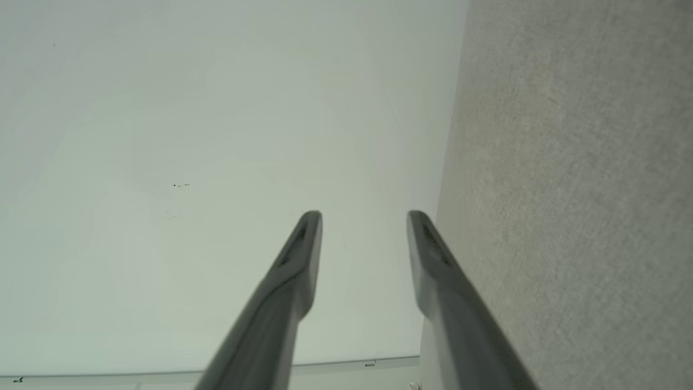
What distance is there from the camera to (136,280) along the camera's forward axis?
799mm

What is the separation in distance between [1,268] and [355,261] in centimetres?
86.6

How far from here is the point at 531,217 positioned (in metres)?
0.19

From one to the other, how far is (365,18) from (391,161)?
0.26 metres

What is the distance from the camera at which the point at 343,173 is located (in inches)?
26.22

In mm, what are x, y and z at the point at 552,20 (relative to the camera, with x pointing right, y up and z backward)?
(108, 91, -163)

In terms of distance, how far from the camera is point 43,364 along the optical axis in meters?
0.97

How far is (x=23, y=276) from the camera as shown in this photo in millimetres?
796

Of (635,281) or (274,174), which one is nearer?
(635,281)

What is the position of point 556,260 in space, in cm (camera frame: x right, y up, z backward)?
(11.2, -3.5, -16.5)

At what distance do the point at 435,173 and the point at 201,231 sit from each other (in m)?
0.53

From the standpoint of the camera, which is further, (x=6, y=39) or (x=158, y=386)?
(x=158, y=386)

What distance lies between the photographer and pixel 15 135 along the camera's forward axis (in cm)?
62.0

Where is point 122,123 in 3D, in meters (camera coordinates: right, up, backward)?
(-0.414, 0.132, -0.612)

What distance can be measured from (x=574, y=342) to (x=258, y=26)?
577 millimetres

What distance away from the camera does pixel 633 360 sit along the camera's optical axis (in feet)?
0.40

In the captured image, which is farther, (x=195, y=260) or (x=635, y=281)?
(x=195, y=260)

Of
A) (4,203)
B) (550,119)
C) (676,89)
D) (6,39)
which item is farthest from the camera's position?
(4,203)

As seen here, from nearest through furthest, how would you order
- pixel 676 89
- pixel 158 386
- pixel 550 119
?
pixel 676 89, pixel 550 119, pixel 158 386

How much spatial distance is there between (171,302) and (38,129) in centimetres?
47.6

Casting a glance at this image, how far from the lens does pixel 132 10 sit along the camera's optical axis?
0.52 m

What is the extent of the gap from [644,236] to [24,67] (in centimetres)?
84.1

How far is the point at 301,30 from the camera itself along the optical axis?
0.54 m
